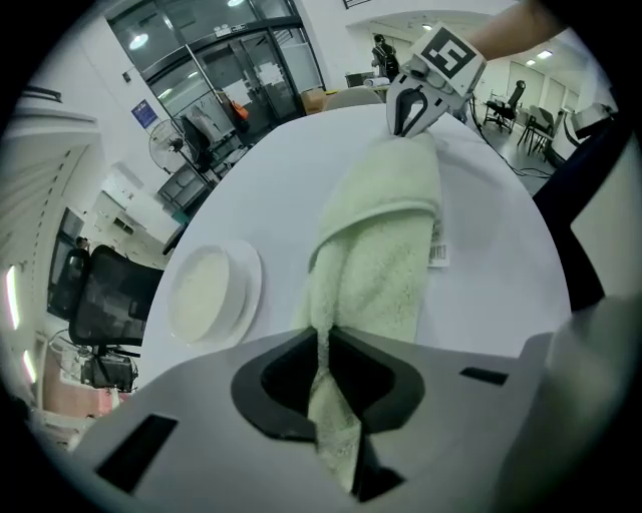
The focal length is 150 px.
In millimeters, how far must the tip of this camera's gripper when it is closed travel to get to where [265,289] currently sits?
87

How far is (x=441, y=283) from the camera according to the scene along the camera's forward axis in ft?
0.37

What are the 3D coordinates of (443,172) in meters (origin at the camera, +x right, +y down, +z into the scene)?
(0.182, -0.123, 0.171)

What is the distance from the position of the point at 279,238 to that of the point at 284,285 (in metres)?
0.06

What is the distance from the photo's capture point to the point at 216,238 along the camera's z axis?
234 millimetres

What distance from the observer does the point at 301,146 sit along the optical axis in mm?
320

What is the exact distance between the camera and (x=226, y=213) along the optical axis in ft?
0.87

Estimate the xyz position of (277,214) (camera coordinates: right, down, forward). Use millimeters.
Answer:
(-65, -60, 214)

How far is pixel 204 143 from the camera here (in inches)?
71.54

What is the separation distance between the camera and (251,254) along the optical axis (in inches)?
7.03

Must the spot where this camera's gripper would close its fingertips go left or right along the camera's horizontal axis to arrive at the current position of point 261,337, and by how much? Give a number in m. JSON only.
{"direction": "left", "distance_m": 0.068}

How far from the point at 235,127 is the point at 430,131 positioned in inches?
139.94

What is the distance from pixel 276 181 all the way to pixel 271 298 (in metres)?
0.22

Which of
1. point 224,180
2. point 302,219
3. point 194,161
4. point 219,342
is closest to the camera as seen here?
point 219,342

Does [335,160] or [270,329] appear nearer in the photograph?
[270,329]

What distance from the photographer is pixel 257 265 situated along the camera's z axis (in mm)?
168

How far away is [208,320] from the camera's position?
0.341 ft

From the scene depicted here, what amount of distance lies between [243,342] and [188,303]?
0.230 ft

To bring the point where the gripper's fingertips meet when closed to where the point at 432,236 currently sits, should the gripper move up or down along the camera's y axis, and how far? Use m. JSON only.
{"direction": "up", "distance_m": 0.073}

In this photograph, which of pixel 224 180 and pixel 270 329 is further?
pixel 224 180

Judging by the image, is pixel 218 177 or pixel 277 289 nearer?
pixel 277 289

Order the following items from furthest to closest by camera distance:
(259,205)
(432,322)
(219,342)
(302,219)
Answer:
(259,205), (302,219), (219,342), (432,322)

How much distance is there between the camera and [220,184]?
36.4 centimetres

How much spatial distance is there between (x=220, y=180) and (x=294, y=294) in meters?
3.38

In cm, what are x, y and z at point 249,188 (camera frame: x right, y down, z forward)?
(-15.0, -14.0, 28.3)

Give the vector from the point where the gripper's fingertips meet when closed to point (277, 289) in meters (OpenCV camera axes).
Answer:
(-0.055, -0.018, 0.045)

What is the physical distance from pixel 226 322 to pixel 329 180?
226mm
